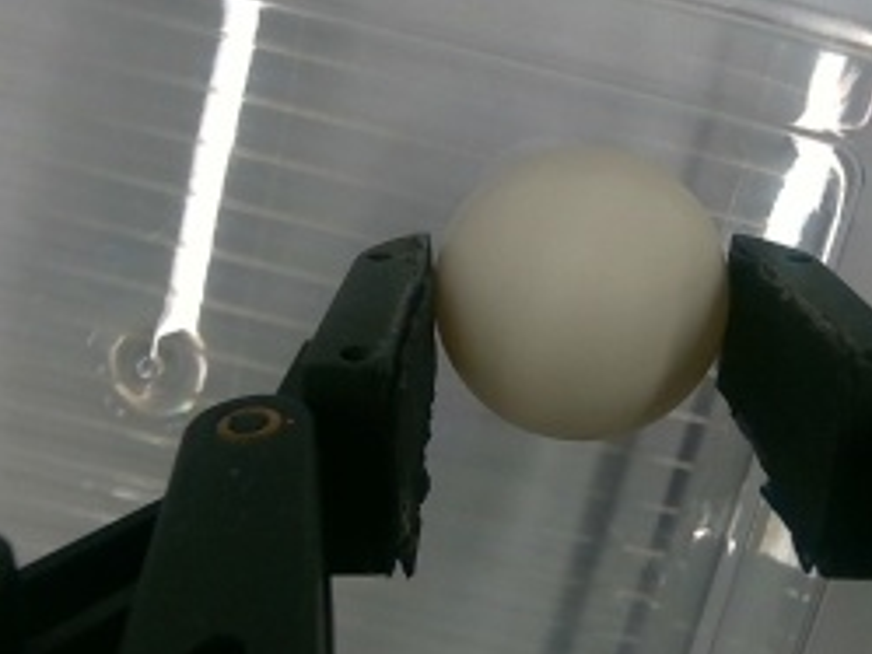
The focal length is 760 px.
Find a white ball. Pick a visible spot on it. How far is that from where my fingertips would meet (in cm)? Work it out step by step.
Where the fingertips would meet: at (579, 299), depth: about 11.4 cm
White ball: at (579, 288), depth: about 8.3 cm
Forward = object depth - fingertip depth = 8.3 - 11.4 = -3.1 cm
Right of the fingertips: about -0.3 cm
Down from the fingertips: about -0.3 cm
Straight-line distance = sqrt(forward^2 + right^2 + down^2) = sqrt((-3.1)^2 + (-0.3)^2 + (-0.3)^2) = 3.1 cm
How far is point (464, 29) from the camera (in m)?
0.151
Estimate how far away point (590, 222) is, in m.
0.088
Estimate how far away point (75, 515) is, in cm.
17.2
